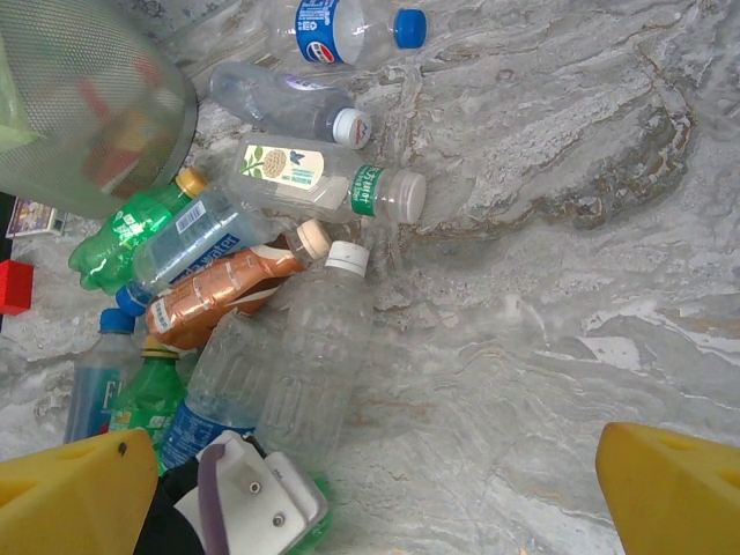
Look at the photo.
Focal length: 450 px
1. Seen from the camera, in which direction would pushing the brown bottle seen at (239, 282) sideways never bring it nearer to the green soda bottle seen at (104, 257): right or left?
right
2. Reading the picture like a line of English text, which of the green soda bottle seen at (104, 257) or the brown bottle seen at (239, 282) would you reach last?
the brown bottle
